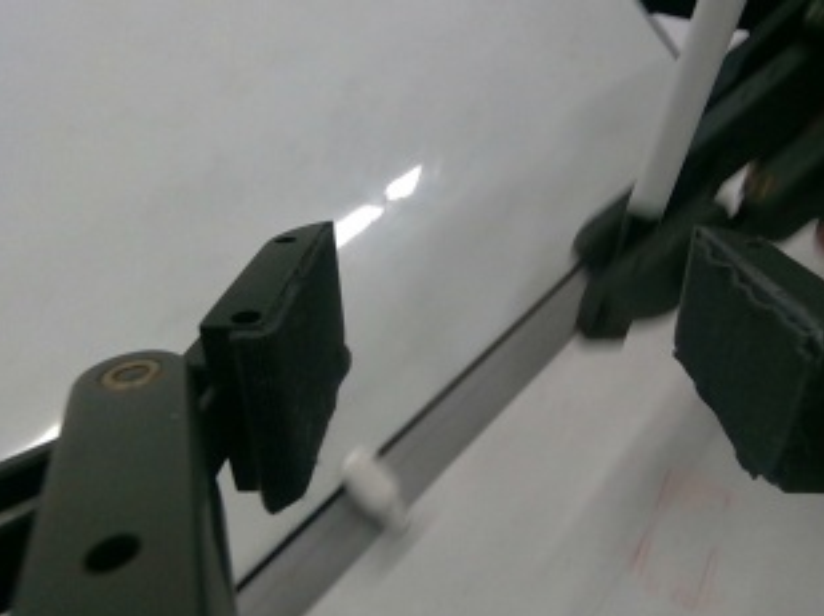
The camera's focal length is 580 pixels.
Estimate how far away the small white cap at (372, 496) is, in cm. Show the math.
Actual size: about 1.6 cm
Edge pixels: (360, 509), (393, 475)
Size in pixels = sqrt((393 - 360)^2 + (509 - 475)^2) = 47 px
Depth = focal length * actual size / size in pixels = 580 * 1.6 / 47 = 19.7 cm
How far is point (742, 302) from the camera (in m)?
0.093
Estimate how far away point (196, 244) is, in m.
0.195
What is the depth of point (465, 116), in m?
0.255
